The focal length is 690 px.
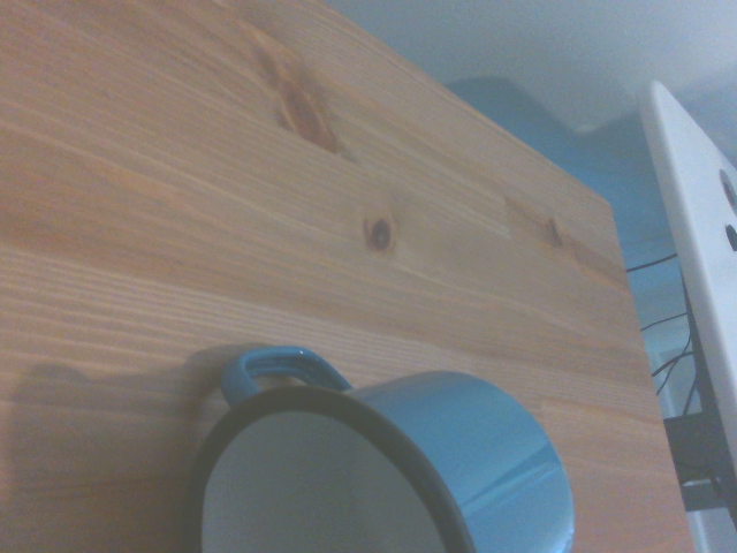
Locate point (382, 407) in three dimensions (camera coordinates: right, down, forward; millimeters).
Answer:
(4, 30, 169)

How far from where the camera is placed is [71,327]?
7.55 inches

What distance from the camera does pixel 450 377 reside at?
8.33 inches

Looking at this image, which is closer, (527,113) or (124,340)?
(124,340)

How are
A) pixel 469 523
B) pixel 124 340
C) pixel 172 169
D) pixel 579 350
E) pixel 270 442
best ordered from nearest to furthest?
pixel 469 523
pixel 270 442
pixel 124 340
pixel 172 169
pixel 579 350

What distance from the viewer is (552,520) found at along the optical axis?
0.187m

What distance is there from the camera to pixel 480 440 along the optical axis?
181mm

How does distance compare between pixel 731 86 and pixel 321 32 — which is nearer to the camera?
pixel 321 32

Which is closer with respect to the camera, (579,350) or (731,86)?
(579,350)

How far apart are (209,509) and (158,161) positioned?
0.114 m

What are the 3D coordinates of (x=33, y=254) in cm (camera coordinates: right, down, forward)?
(-9.0, -0.8, 19.0)

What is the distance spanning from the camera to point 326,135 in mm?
307

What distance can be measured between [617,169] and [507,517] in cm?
99.3

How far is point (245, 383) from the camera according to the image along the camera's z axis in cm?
20.6

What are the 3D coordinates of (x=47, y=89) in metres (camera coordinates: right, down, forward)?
(-0.095, -0.058, 0.210)

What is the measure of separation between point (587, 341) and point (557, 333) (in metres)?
0.040

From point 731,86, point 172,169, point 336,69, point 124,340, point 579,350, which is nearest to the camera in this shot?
point 124,340

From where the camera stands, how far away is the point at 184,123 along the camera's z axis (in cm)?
24.7

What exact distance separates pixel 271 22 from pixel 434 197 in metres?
0.118

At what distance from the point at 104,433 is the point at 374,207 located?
0.167 metres

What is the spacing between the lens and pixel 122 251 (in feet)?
0.694

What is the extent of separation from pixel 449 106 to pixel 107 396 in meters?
0.281

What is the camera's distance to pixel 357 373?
10.76 inches
